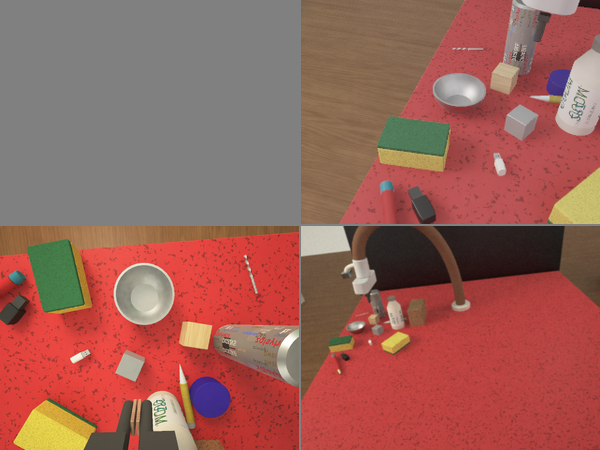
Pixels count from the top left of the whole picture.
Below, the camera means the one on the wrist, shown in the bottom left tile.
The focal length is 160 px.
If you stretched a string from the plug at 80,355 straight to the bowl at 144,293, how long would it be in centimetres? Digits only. 13.9
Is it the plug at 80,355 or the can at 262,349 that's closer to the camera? can
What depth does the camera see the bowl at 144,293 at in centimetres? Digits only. 24.7
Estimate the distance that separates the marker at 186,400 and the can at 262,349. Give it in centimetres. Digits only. 14.9
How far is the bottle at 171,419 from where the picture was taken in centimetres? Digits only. 18.9
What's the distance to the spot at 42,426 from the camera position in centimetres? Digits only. 22.9
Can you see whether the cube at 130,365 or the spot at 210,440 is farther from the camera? spot at 210,440
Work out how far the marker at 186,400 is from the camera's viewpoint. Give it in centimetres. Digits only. 25.6
